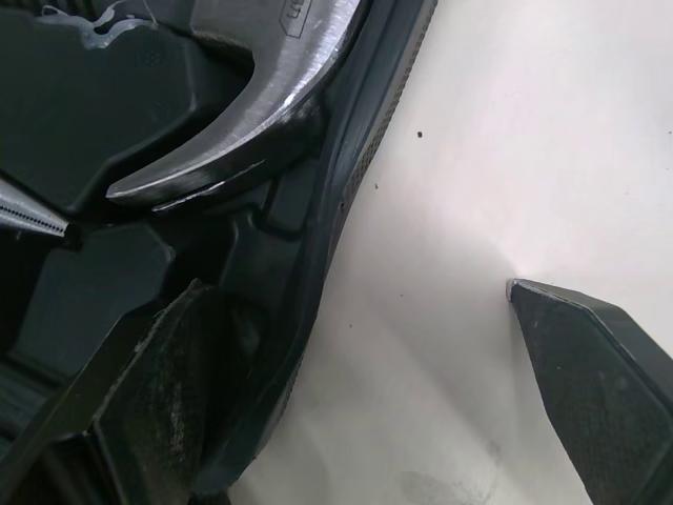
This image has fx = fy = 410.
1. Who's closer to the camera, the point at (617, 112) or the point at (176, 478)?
point at (176, 478)
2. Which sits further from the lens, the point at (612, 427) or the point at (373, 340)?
point at (373, 340)
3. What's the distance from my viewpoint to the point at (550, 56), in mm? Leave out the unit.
102
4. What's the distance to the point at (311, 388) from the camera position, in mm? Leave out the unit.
105
